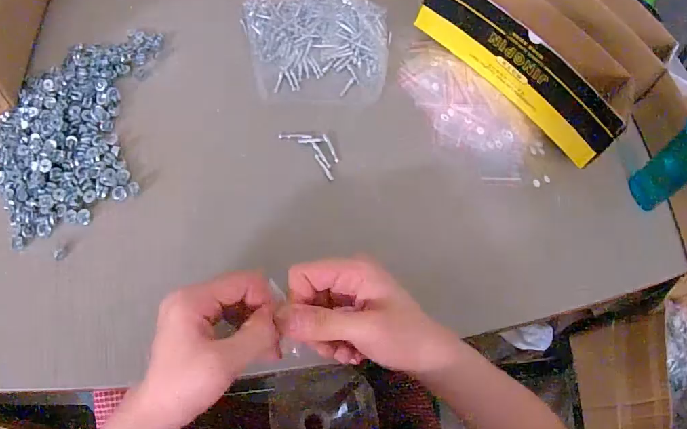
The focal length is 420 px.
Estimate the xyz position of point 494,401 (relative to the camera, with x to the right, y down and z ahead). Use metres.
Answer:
(0.141, 0.158, 0.326)

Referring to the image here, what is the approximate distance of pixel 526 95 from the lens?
1.604 ft

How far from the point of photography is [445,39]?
0.52 metres

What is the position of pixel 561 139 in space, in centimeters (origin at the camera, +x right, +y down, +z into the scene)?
(28.8, -10.2, 48.3)

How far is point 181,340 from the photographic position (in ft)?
0.80

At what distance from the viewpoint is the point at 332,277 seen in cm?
28.6

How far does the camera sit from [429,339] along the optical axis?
29.9cm

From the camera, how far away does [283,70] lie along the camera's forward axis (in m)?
0.48

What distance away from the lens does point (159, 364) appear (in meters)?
0.24

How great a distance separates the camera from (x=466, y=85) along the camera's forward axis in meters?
0.50

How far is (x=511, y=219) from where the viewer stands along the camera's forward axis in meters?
0.45

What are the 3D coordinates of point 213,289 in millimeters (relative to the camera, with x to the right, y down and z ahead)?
(-88, 51, 269)
